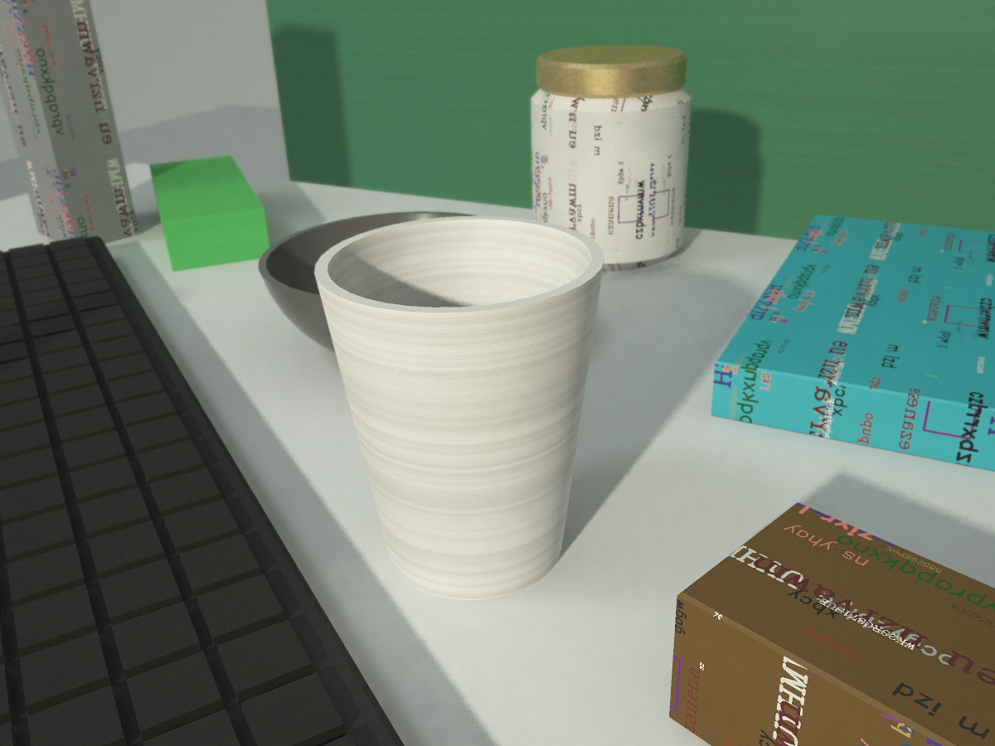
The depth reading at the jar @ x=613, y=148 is 42.0 centimetres.
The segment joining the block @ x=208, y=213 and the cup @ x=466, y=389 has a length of 31.7 centimetres.
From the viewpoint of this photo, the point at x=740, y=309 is 40.3 centimetres away.
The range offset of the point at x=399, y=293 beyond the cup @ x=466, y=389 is 4.9 centimetres.
